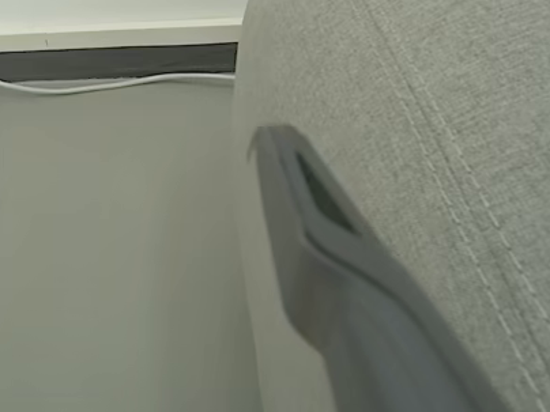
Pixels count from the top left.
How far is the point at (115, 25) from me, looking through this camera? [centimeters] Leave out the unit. 69.6
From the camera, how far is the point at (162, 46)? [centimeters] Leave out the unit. 71.8
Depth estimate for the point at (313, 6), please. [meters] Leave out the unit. 0.300
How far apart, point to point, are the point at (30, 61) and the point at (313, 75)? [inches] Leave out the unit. 20.5
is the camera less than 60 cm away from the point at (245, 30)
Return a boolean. true
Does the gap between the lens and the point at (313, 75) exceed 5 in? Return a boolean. true
